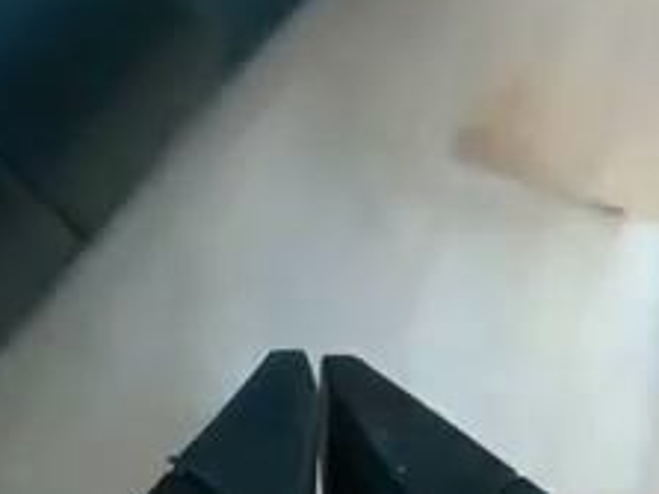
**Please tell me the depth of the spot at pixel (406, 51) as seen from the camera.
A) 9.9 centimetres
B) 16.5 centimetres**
B) 16.5 centimetres

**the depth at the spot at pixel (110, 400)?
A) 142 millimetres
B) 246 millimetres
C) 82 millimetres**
A) 142 millimetres

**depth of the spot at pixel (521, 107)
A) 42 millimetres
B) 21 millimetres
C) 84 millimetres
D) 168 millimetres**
D) 168 millimetres

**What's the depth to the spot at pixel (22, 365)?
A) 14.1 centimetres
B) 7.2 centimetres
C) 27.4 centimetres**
A) 14.1 centimetres

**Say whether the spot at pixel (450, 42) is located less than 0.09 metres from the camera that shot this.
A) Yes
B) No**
B) No

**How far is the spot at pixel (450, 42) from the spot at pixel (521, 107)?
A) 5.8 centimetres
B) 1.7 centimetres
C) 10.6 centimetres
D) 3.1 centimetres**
B) 1.7 centimetres

